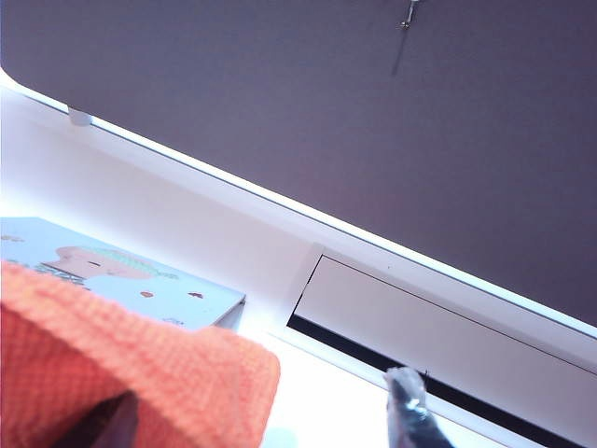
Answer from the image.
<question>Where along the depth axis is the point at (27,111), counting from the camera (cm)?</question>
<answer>48.2</answer>
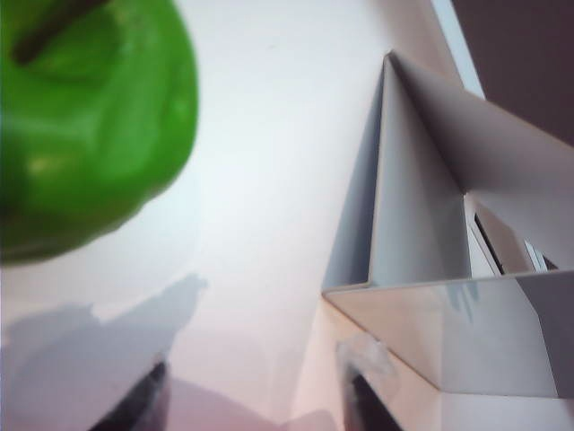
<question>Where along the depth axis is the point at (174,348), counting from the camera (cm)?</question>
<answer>15.9</answer>
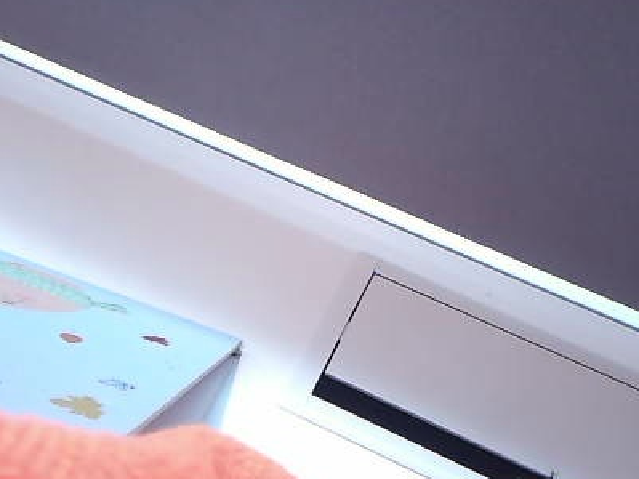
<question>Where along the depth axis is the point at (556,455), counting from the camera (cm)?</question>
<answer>35.4</answer>
